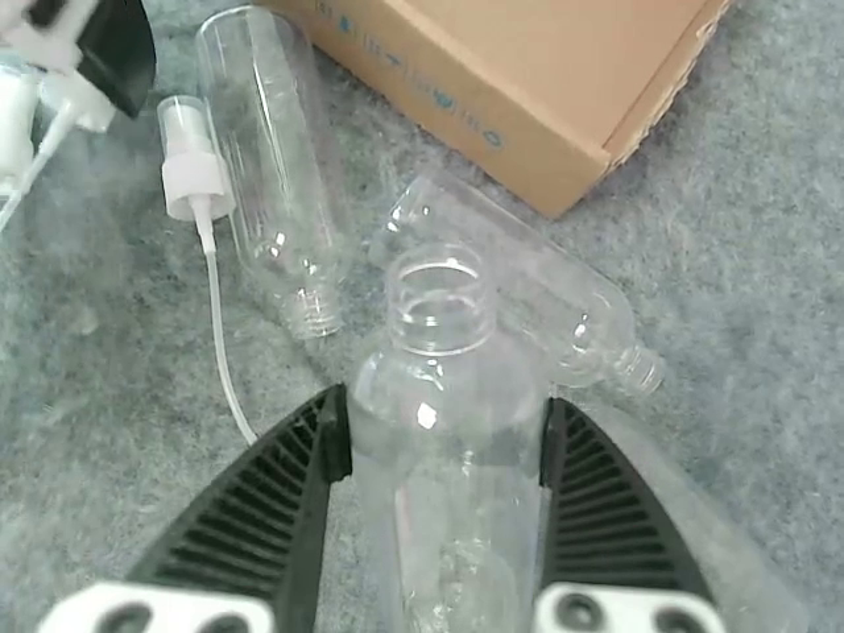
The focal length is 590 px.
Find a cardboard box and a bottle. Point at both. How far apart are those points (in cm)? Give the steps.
Cardboard box: pixel (537, 65), depth ≈ 25.9 cm
Bottle: pixel (476, 455), depth ≈ 12.8 cm
Difference in the image plane ≈ 14.4 cm
Depth difference = 25.9 - 12.8 = 13.1 cm
Straight-line distance = √(difference in the image plane² + depth difference²) = √(14.4² + 13.1²) = 19.5 cm
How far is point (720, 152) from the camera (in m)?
0.265
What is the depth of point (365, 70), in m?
0.233
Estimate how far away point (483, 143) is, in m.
0.224
